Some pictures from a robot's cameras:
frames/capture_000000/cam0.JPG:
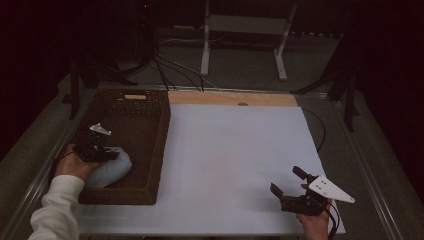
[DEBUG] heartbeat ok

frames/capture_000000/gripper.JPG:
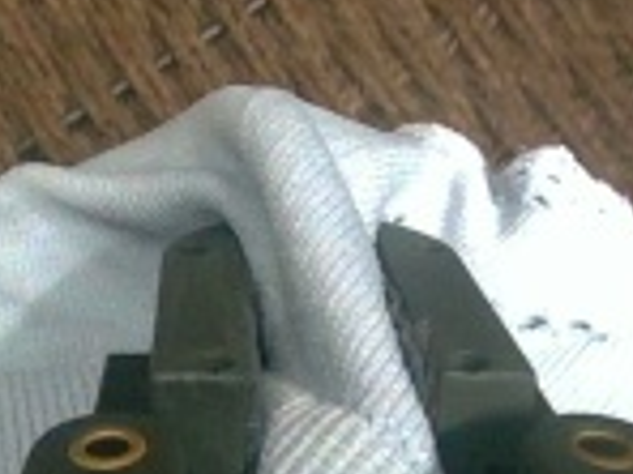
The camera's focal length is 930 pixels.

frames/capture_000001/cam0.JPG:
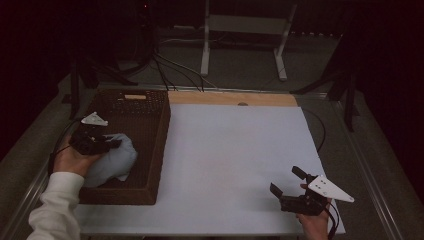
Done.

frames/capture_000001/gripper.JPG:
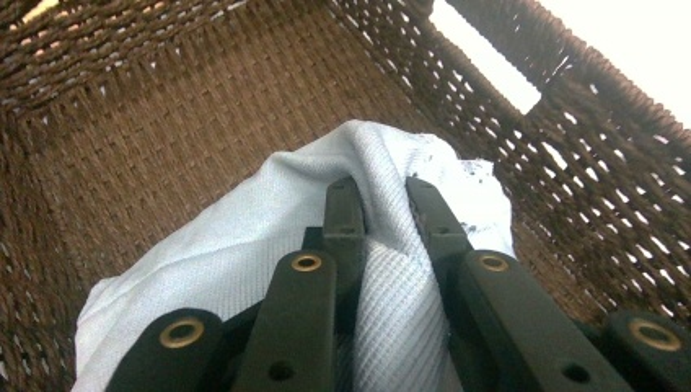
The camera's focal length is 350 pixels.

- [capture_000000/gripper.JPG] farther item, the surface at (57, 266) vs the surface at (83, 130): The surface at (83, 130).
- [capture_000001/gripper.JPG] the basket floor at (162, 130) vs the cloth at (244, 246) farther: The basket floor.
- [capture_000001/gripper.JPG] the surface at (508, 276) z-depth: 6.8 centimeters.
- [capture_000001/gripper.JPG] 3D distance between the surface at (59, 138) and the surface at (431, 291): 28.8 centimeters.
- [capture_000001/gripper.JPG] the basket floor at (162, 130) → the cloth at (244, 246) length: 16.8 centimeters.
